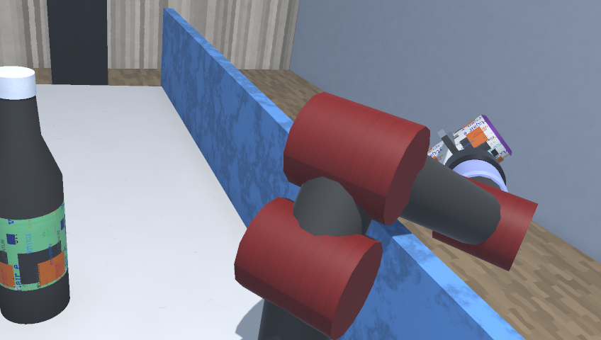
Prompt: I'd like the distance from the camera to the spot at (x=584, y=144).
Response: 213.7 centimetres

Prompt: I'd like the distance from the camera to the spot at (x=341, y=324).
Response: 30.2 centimetres

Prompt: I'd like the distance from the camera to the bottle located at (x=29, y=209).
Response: 39.8 centimetres

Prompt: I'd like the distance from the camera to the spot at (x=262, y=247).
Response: 30.1 centimetres

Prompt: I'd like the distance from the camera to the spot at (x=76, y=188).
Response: 66.5 centimetres

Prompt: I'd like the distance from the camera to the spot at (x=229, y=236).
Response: 62.2 centimetres

